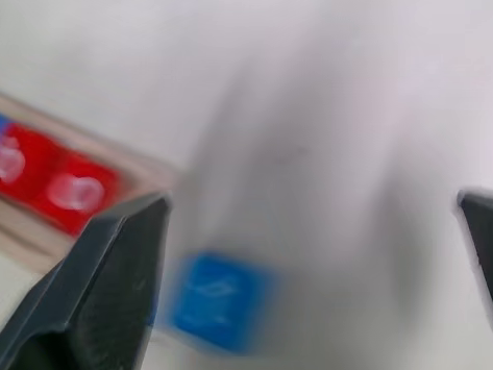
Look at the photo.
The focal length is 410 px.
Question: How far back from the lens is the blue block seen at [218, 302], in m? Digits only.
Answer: 0.141

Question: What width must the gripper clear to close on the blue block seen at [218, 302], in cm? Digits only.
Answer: 3.1

